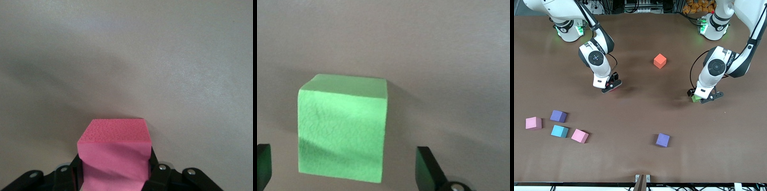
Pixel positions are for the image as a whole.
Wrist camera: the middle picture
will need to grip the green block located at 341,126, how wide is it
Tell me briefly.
About 5.8 centimeters, judging by the image.

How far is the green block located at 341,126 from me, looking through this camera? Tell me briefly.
Depth: 16.3 centimeters.

